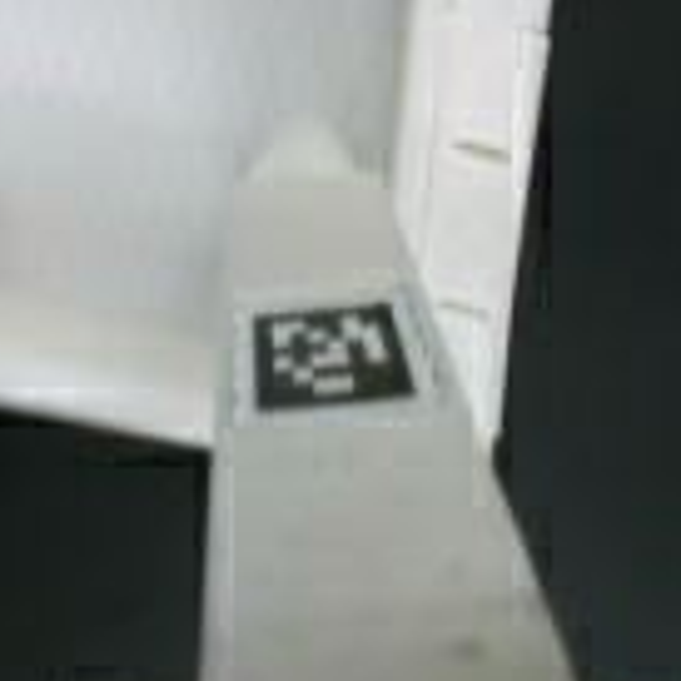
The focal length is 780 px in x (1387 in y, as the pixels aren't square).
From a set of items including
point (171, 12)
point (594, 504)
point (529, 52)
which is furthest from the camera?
point (594, 504)

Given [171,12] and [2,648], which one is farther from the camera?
[2,648]

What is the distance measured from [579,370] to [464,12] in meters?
0.07

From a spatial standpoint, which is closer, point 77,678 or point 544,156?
point 544,156

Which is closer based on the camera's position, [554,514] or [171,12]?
[171,12]

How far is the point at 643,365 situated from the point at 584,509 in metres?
0.03

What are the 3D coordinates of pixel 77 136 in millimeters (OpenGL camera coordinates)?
(-65, 28, -193)

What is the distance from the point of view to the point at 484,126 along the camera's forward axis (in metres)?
0.17

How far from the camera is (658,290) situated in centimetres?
20.3

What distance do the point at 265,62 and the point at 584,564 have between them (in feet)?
0.37

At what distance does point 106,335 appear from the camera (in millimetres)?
192

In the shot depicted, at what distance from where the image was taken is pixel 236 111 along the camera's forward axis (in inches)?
7.58

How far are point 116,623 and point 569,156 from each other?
0.14 metres

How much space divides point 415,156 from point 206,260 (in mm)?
59

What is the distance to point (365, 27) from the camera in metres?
0.19

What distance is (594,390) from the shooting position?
207 mm

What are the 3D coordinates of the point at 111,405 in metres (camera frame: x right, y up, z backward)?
(-0.052, -0.008, -0.176)

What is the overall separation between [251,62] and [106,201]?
0.04 metres

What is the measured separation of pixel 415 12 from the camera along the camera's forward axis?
165mm

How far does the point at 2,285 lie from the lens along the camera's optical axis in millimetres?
198

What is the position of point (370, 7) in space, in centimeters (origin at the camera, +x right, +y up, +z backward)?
(0.7, 4.5, -18.9)

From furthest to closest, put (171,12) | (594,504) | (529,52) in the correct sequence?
(594,504)
(171,12)
(529,52)

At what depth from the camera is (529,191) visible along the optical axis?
0.20 metres
